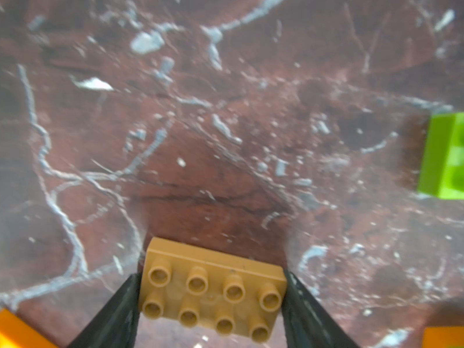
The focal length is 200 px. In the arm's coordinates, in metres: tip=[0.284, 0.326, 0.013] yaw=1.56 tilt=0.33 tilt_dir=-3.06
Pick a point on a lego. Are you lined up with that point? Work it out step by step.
Lego: pixel (205, 288)
Where the gripper would land: (210, 282)
Error right in the image: about -0.002 m
Error up in the image: about 0.007 m (measured in the arm's xy plane; from this camera angle, the point appears below the landing spot)
Image right, in the arm's axes = (cos(yaw), sin(yaw)) = (cos(1.56), sin(1.56)) = (0.011, 1.000)
Image up, in the arm's axes = (-sin(yaw), cos(yaw)) = (-1.000, 0.011)
Move = error right * image right + error up * image up = -0.002 * (0.011, 1.000) + 0.007 * (-1.000, 0.011) = (-0.007, -0.002) m
Goal = tip + move = (0.284, 0.326) + (-0.007, -0.002) = (0.277, 0.324) m
Distance to move = sqrt((-0.007)^2 + (-0.002)^2) = 0.007 m
Lined up (within 0.02 m)? 0.007 < 0.02, so yes
